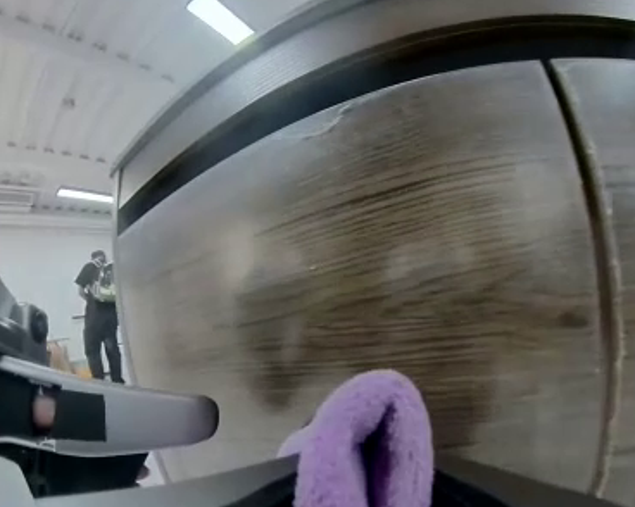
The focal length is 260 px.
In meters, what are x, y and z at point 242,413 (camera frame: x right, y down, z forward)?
(-0.053, 0.099, 0.148)

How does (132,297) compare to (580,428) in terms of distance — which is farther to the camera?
(132,297)

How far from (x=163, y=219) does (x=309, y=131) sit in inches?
5.40

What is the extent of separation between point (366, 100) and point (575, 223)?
0.11 metres

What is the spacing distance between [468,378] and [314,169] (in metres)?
0.12

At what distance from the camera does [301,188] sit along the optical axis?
0.14 m

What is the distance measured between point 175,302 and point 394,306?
6.33 inches

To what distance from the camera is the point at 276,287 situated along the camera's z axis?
14.1 centimetres

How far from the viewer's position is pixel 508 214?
0.295ft

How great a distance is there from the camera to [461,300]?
9.5cm

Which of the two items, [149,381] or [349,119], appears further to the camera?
[149,381]

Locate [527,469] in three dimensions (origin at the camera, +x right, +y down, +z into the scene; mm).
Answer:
(93, 94, 66)

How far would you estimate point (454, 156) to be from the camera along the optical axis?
0.340ft

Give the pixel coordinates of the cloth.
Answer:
(364,466)

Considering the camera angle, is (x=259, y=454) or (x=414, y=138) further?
(x=259, y=454)

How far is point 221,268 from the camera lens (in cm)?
16.4

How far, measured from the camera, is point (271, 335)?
0.14m

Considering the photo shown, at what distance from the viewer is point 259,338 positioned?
143 mm
